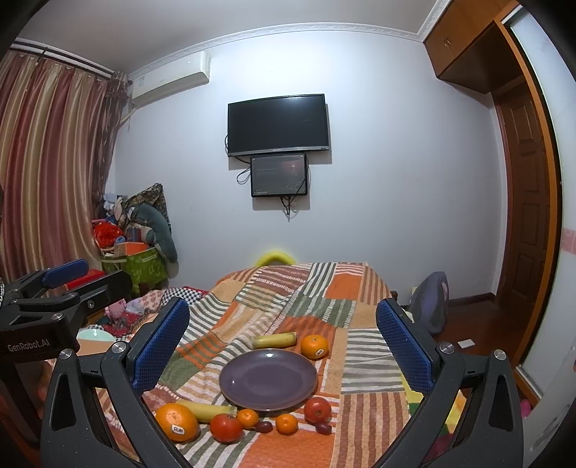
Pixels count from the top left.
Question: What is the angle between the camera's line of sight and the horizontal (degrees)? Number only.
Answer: 12

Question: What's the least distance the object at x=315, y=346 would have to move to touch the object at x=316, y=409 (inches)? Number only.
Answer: 5.8

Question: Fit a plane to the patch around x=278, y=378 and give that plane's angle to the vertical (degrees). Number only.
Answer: 84

